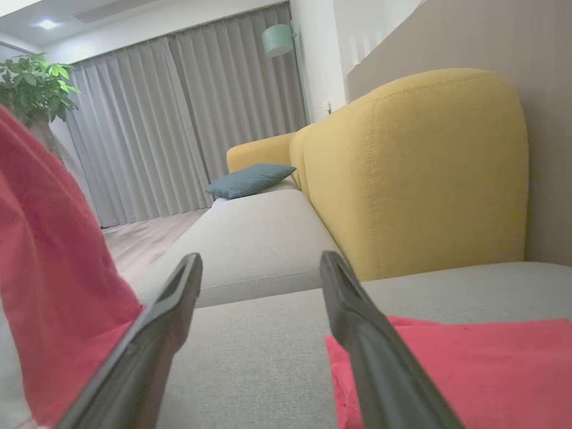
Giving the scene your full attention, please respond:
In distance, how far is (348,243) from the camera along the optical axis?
69.6 centimetres

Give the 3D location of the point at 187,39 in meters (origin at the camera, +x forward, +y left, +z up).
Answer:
(3.530, 1.175, 2.087)

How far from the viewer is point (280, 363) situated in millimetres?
302

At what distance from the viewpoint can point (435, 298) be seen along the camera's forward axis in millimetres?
393

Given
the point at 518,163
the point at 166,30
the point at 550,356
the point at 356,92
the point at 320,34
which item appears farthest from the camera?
the point at 166,30

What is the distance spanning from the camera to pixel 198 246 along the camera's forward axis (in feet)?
2.784

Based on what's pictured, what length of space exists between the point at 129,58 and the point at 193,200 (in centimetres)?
186.6

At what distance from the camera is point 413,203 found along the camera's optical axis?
0.552 metres

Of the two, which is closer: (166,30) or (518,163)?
(518,163)

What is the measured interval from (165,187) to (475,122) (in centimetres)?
384.0

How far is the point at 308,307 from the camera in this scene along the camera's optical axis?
41.4 centimetres

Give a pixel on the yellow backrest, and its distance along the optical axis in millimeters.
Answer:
[412, 167], 539 millimeters

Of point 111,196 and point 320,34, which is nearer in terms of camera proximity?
point 320,34

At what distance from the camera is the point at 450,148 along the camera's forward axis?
53.1 centimetres

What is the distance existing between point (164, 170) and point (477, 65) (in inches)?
146.34

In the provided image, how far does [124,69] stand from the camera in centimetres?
353.6

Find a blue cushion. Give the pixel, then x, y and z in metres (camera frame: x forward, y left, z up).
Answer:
(251, 178), at (1.809, 0.212, 0.219)

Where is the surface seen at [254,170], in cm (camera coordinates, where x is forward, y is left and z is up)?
(194.2, 21.2, 28.9)

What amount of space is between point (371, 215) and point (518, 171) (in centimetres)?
25.7
